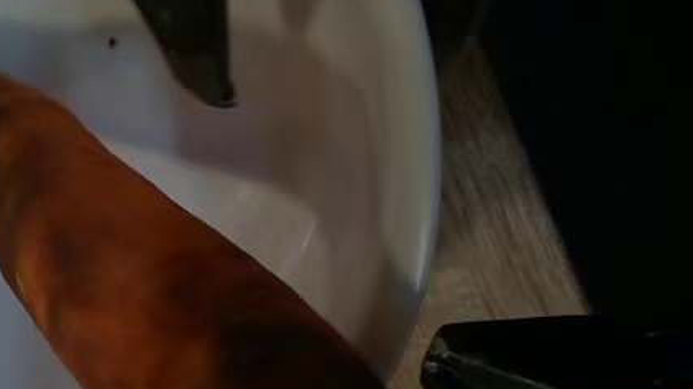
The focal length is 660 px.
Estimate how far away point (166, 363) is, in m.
0.08
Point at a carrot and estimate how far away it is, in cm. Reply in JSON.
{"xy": [166, 330], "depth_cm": 8.2}
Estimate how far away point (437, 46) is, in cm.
8.3
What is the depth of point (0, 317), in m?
0.15
